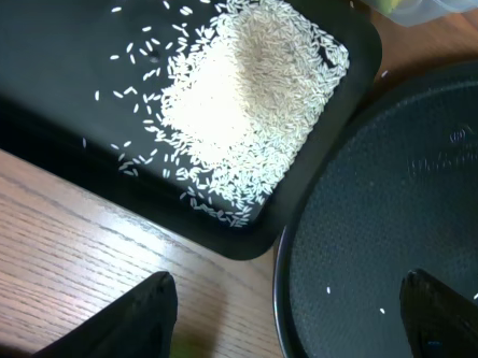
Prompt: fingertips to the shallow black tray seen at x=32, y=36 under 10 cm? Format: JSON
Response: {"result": false}

